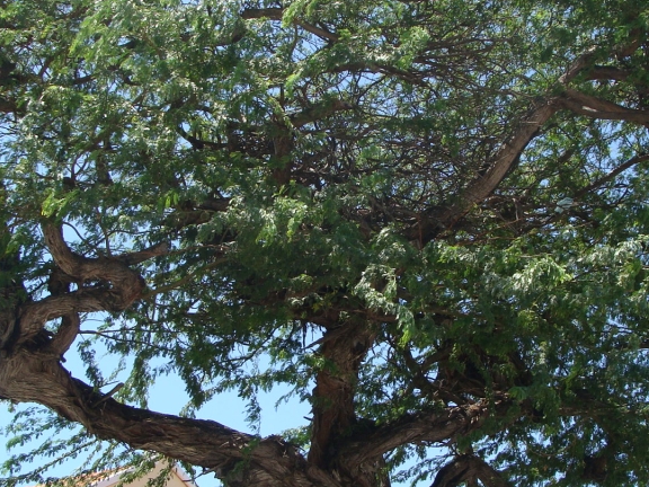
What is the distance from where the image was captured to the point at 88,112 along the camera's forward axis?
8705 mm

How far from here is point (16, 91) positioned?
33.3ft

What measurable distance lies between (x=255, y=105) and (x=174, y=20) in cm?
89

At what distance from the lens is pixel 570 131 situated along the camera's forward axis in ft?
36.7

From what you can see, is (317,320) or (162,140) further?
(317,320)

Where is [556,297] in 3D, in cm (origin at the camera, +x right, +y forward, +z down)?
(178, 849, 41)

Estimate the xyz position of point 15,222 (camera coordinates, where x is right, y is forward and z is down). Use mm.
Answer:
(-2468, 9041, -166)

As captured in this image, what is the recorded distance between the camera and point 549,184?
454 inches

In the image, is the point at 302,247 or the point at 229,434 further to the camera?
the point at 229,434

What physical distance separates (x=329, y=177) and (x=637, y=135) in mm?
3349

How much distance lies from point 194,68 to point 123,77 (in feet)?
4.14

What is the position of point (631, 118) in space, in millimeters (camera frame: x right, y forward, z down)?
(2794, 10048, -1134)

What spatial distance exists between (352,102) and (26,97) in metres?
2.99

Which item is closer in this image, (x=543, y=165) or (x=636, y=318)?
(x=636, y=318)

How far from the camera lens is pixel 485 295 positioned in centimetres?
866

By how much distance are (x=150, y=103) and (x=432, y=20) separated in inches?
114

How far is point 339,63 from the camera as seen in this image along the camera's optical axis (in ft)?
29.8

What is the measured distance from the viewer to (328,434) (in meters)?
10.7

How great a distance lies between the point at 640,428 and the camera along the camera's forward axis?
9.45 m

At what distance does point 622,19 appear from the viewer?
9.33m

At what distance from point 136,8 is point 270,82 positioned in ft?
4.03
